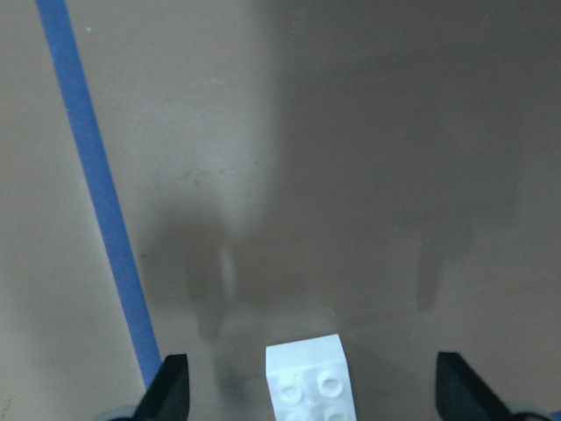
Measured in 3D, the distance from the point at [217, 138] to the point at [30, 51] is 3 inches.
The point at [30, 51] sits 6 inches from the camera.
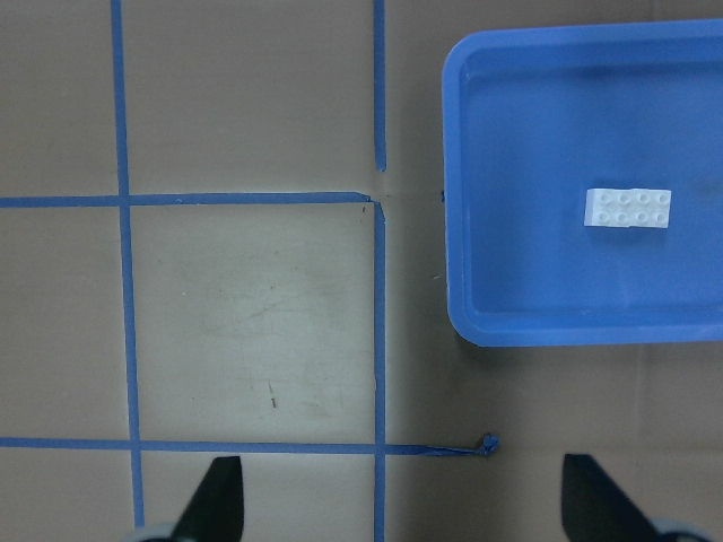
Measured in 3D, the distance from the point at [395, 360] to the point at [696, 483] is 12 inches.
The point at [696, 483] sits 19 inches from the camera.
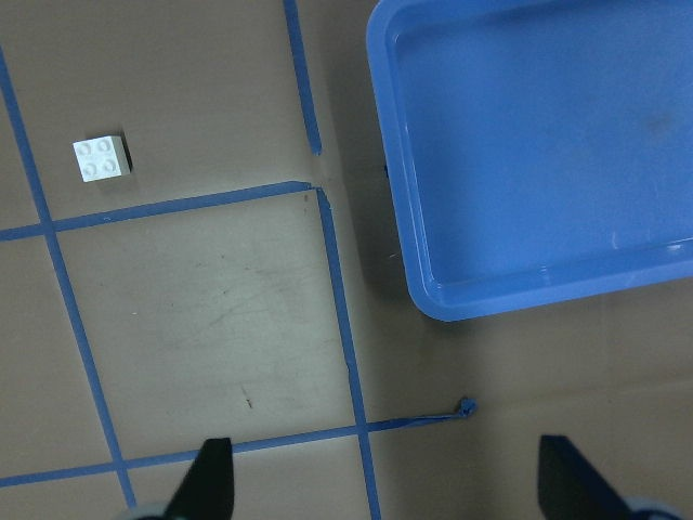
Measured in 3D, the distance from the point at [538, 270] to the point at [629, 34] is 8 inches.
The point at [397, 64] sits 16 inches from the camera.
